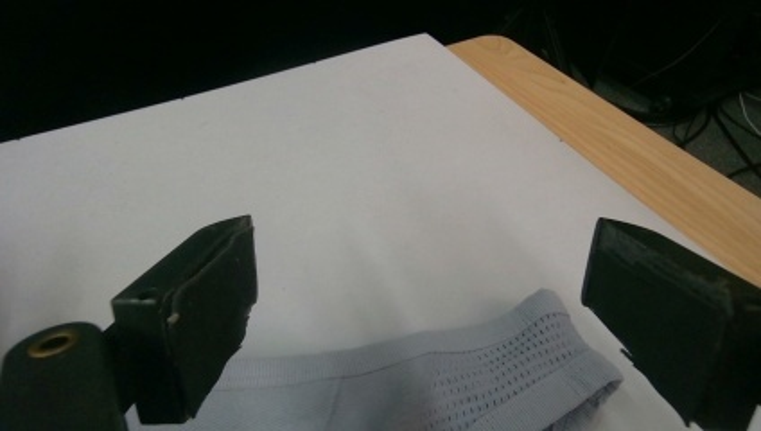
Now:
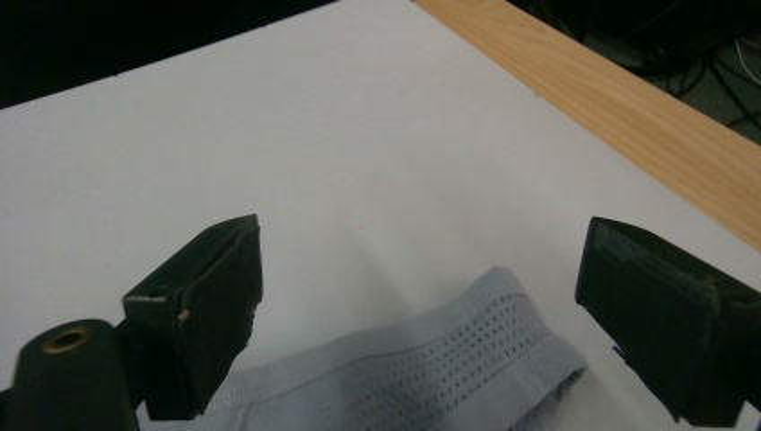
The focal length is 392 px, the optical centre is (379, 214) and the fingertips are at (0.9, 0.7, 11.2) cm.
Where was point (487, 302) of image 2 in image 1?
[535, 318]
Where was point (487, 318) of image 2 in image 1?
[534, 331]
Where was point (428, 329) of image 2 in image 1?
[480, 337]
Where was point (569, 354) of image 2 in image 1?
[606, 367]
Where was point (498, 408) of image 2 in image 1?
[539, 408]
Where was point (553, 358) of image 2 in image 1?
[592, 369]
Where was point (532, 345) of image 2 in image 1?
[573, 357]
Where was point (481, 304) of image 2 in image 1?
[529, 319]
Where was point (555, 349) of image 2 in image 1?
[594, 362]
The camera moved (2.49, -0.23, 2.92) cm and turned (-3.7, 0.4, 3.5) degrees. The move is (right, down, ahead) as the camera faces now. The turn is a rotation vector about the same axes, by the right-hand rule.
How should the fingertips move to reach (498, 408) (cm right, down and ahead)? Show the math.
Match in image 1: (539, 408)
Lens distortion: small
With the camera's turn undone = (539, 408) rotated by (3.7, -0.4, -3.5) degrees = (542, 367)
Parallax in x = 542 - 498 = 44 px
Pixels from centre = 542 - 379 = 163 px
Depth = (focal length * move right - pixels from centre * move ahead) / parallax = (392 * 2.49 - 163 * 2.92) / 44 = (976.08 - 475.96) / 44 = 500.12 / 44 = 11.4 cm
Right of the camera = (x - centre x) * depth / focal length = (498 - 379) * 11.4 / 392 = 3.5 cm
Down from the camera = (y - centre y) * depth / focal length = (408 - 214) * 11.4 / 392 = 5.6 cm
Offset = (right, down, depth) - fingertips = (3.5, 5.6, 11.4) - (0.9, 0.7, 11.2) = (2.6, 4.9, 0.2) cm
Is that point where the fingertips would close? no
